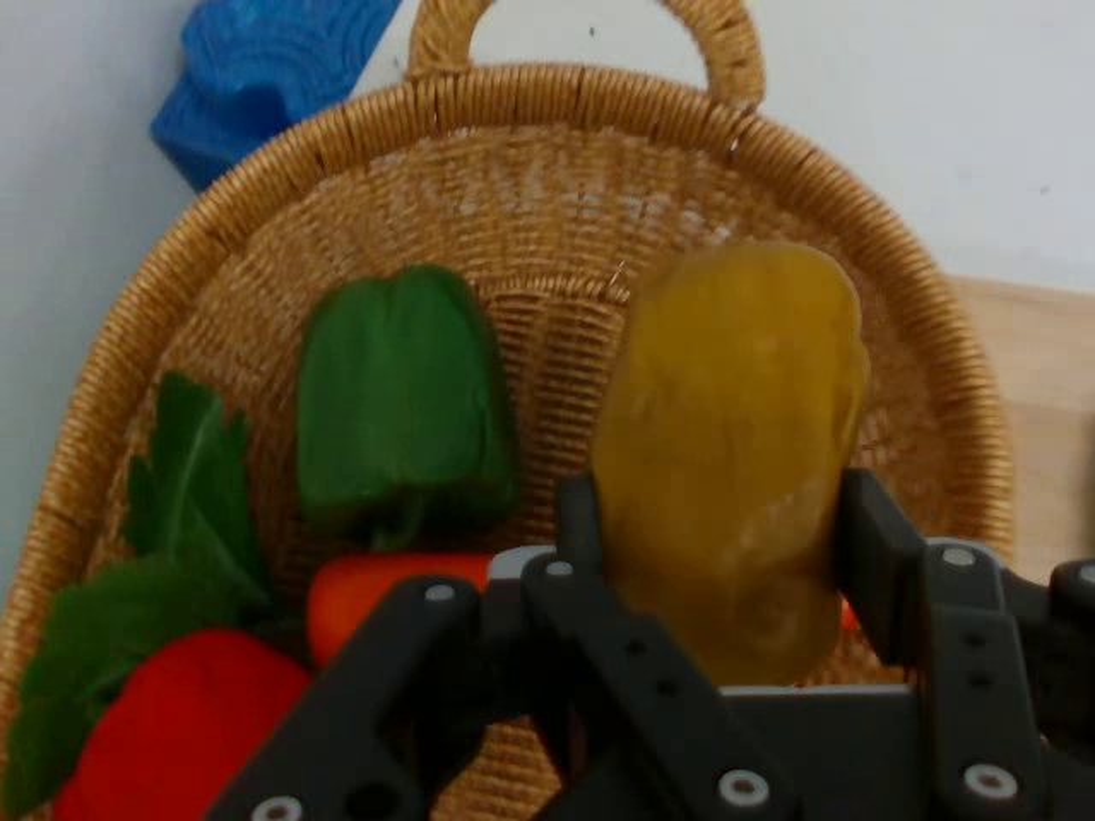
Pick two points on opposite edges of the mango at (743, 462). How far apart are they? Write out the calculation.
True size ≈ 4.4 cm
Opposite edges: (593, 445), (839, 474)
Size in the image = √((839 − 593)² + (474 − 445)²) = 248 px
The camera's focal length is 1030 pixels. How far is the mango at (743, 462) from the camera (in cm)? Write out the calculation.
Depth = focal length × true size / size in the image = 1030 × 4.4 / 248 = 18.3 cm
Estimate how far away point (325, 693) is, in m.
0.12
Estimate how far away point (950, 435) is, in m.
0.29
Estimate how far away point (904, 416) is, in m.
0.31
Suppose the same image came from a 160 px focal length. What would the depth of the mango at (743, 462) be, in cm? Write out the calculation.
Depth = focal length × true size / size in the image = 160 × 4.4 / 248 = 2.8 cm
